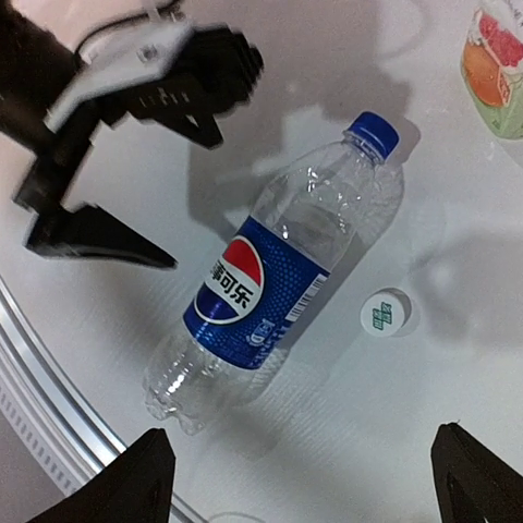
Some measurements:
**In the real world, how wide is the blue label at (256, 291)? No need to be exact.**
2 in

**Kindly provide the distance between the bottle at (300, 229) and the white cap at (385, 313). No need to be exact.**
3 in

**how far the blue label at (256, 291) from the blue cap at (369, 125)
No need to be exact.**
5 in

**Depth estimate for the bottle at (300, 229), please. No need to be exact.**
8 in

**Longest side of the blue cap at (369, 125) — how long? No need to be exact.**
1 in

